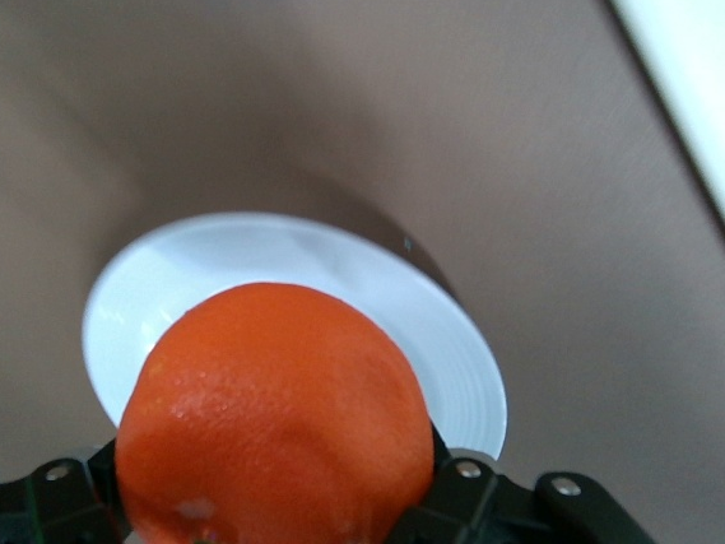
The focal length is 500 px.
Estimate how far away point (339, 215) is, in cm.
22.9
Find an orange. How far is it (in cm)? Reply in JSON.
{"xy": [275, 426], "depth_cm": 9.9}
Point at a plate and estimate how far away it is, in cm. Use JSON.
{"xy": [194, 257], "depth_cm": 23.2}
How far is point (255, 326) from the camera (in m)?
0.11
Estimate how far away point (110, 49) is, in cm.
21.2
